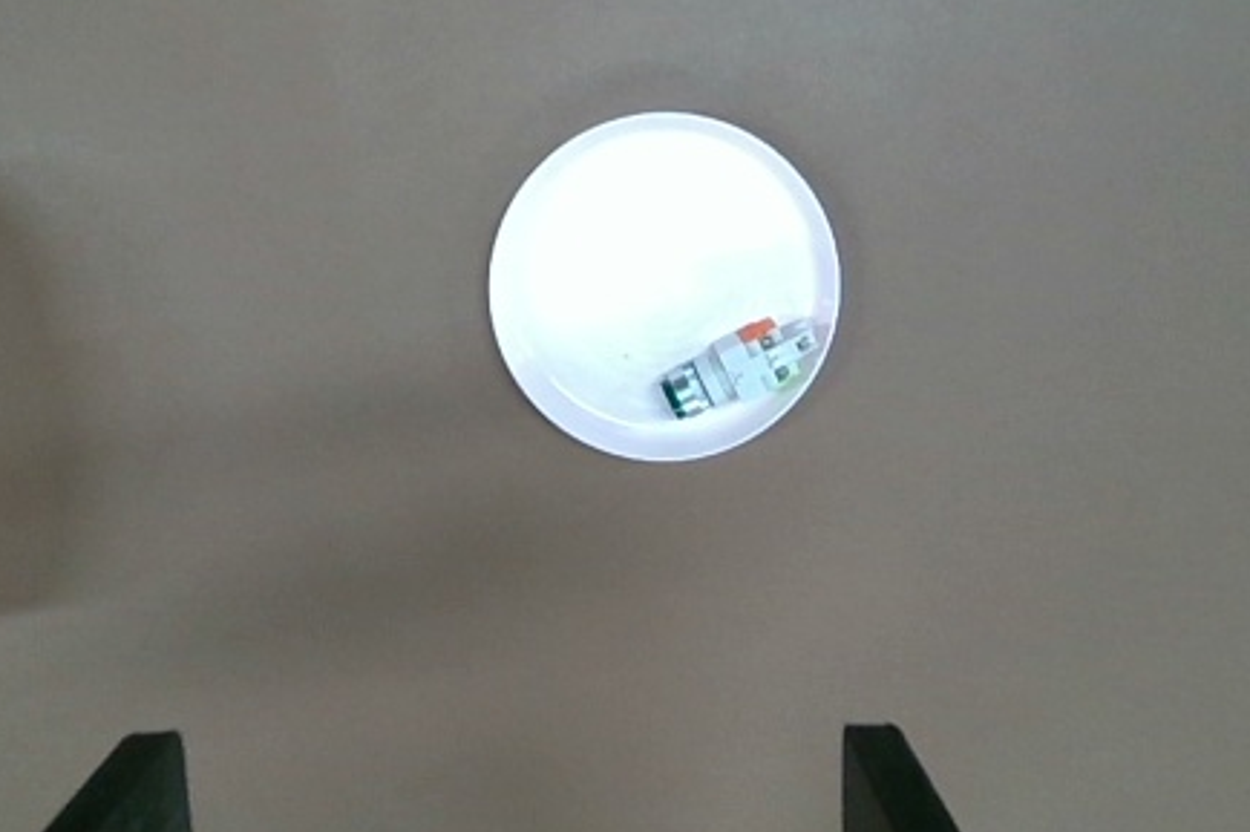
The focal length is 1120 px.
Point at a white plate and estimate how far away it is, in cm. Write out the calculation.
Position in the image: (661, 231)
Opposite edges: (491, 286), (839, 286)
Apparent size = 839 − 491 = 348 px
Actual size ≈ 18.5 cm
Distance = focal length × actual size ÷ apparent size = 1120 × 18.5 ÷ 348 = 59.5 cm
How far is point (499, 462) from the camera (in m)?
0.624
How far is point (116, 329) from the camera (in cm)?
62.1
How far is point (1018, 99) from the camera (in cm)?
58.5
